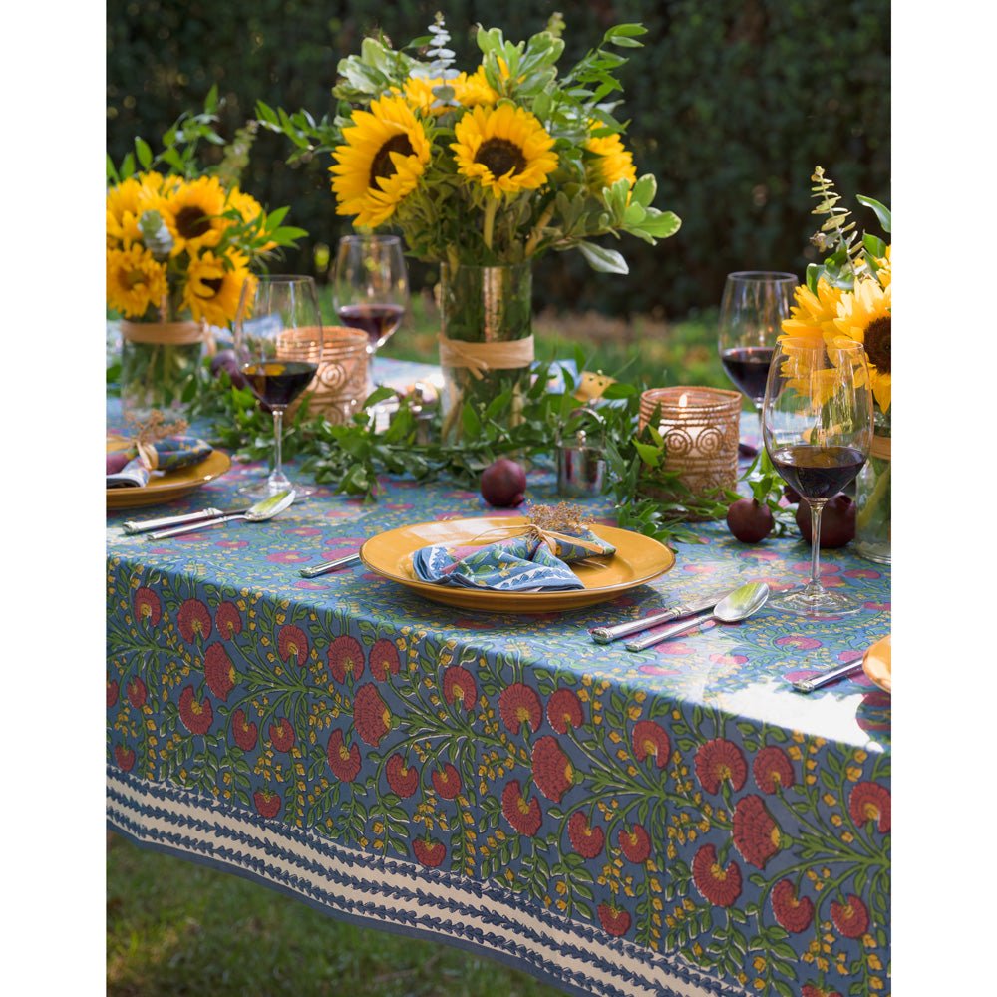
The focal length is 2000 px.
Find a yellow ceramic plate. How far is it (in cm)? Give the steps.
Position in the image: (465, 531)
Edge pixels: (360, 558), (665, 570)
Span in pixels = sqrt((665 - 360)^2 + (570 - 558)^2) = 305 px
Real span ≈ 26.6 cm
Distance from the camera = focal length * real span / span in pixels = 2000 * 26.6 / 305 = 174.4 cm
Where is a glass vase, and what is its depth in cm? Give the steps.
Position in the image: (485, 345)
Edge pixels: (459, 439), (491, 267)
Span in pixels = sqrt((491 - 459)^2 + (439 - 267)^2) = 175 px
Real span ≈ 19.1 cm
Distance from the camera = focal length * real span / span in pixels = 2000 * 19.1 / 175 = 218.3 cm
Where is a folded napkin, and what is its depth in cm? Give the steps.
Position in the image: (511, 562)
Edge pixels: (412, 570), (615, 550)
Span in pixels = sqrt((615 - 412)^2 + (570 - 550)^2) = 204 px
Real span ≈ 17.5 cm
Distance from the camera = focal length * real span / span in pixels = 2000 * 17.5 / 204 = 171.6 cm
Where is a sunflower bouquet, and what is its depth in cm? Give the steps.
Position in the image: (485, 175)
Edge pixels: (383, 38), (532, 358)
Span in pixels = sqrt((532 - 383)^2 + (358 - 38)^2) = 353 px
Real span ≈ 37.6 cm
Distance from the camera = focal length * real span / span in pixels = 2000 * 37.6 / 353 = 213.0 cm
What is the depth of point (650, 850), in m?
1.55
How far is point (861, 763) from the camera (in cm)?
144.8
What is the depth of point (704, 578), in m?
1.78
